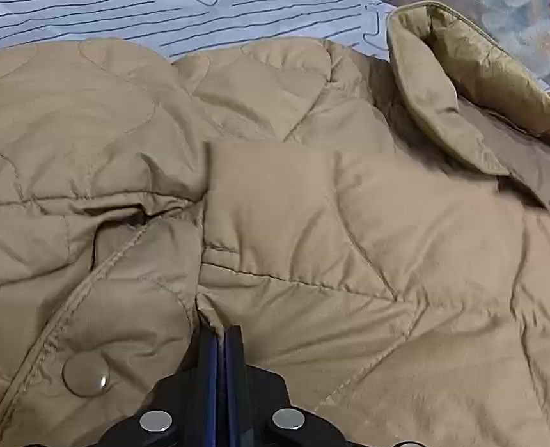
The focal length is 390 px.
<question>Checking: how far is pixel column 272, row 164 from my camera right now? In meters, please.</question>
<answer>Its depth is about 0.157 meters.</answer>
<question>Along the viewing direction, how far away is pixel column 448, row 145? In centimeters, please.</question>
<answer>It's about 19.9 centimeters away.</answer>
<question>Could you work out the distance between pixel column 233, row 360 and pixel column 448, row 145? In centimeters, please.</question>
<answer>That's roughly 16.6 centimeters.</answer>
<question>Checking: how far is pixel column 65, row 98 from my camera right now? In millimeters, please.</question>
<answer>The depth is 150 millimeters.</answer>
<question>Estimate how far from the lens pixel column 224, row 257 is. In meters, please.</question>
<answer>0.134 meters from the camera.</answer>
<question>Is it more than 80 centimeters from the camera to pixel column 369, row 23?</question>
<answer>No</answer>
